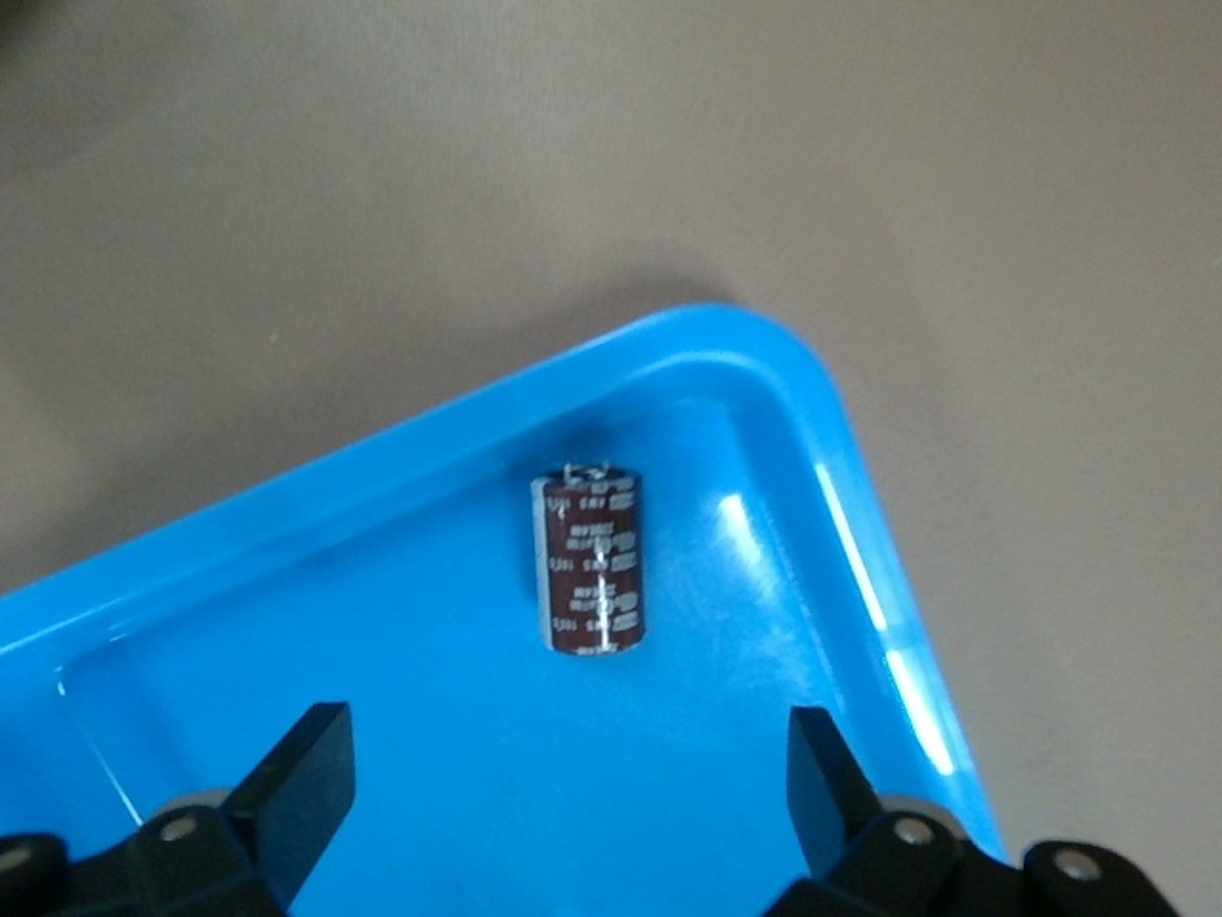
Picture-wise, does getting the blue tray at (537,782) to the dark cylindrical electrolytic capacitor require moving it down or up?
Up

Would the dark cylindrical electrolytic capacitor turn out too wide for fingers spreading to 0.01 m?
Yes

